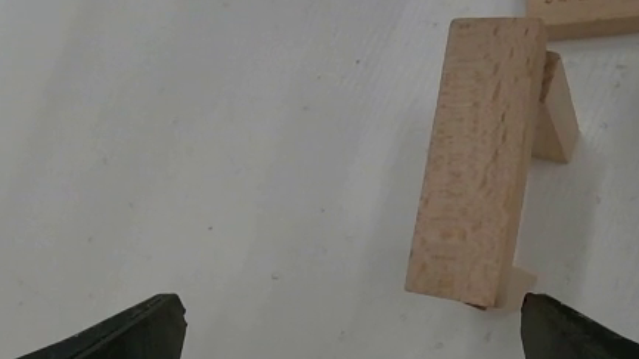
> Holding the camera still, in which sideways direction must the light tan wood block at x=492, y=74 be moved to be centred in the image?
Left
> Hey, if I nudge the gripper 70 mm forward, are the fingertips going to end up short of the light tan wood block at x=492, y=74?
No
